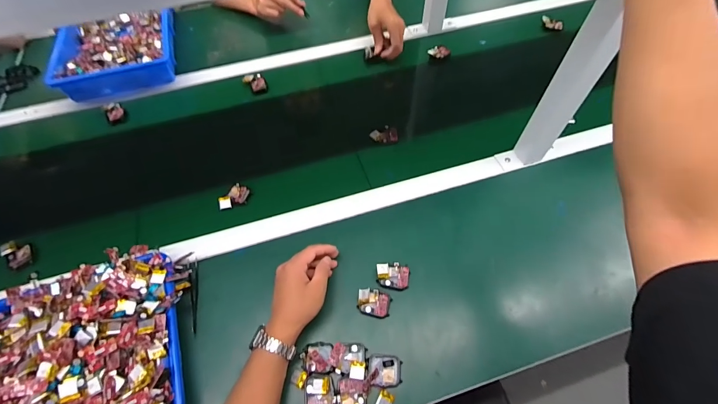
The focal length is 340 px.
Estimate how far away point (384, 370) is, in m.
0.460
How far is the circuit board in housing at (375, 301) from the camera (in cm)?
51.0
